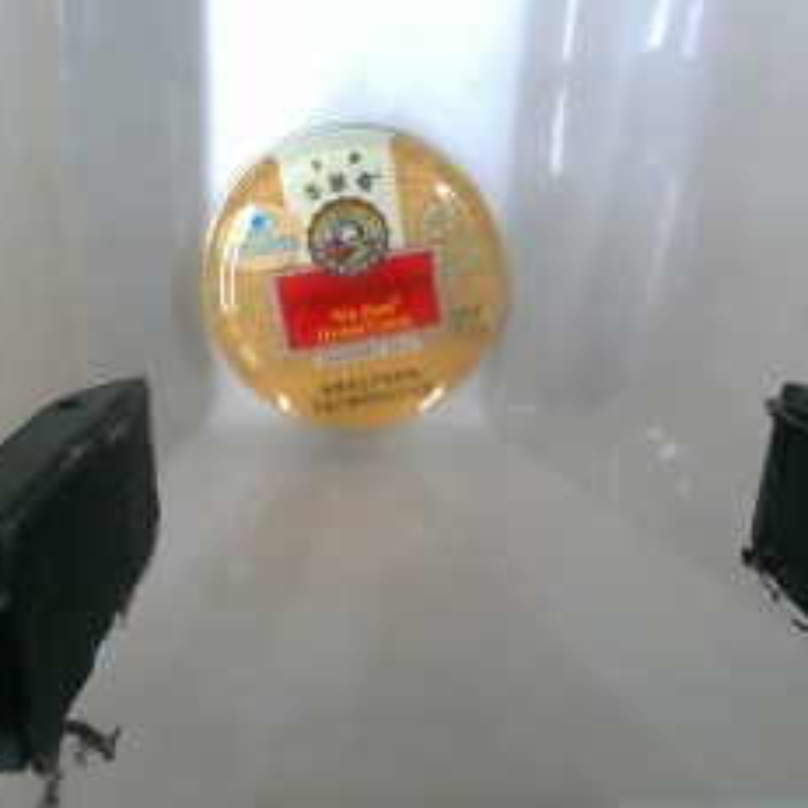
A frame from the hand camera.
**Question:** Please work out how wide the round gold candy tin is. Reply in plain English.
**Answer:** It measures about 0.08 m.

